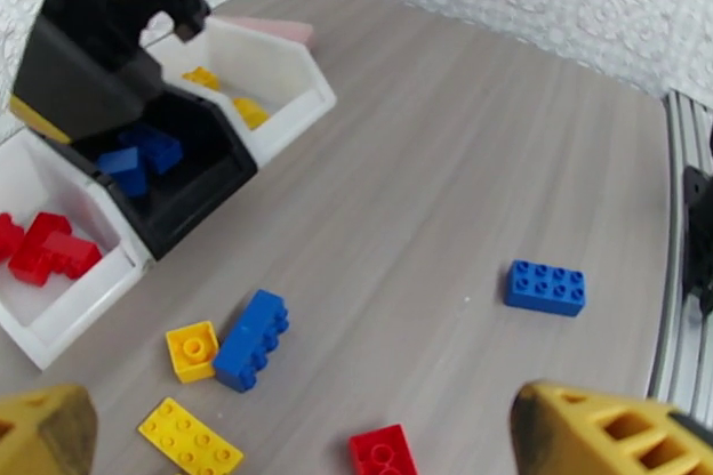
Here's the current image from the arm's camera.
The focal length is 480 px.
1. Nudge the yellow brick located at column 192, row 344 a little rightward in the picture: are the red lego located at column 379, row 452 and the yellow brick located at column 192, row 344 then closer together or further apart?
Closer together
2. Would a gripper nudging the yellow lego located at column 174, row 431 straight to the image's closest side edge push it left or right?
Left
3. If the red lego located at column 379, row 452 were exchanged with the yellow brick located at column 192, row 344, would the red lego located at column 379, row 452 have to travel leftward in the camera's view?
Yes
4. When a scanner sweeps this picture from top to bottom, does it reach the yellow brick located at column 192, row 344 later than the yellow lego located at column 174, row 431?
No
